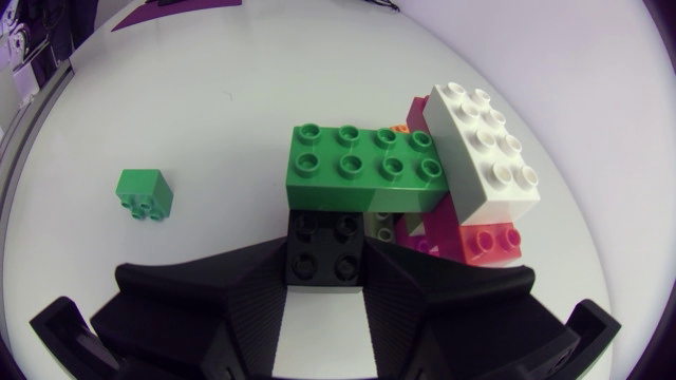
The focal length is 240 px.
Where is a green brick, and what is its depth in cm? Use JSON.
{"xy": [362, 170], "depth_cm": 9.0}
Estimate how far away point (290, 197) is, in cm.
9.4
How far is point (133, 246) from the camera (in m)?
0.119
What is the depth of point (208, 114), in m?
0.201
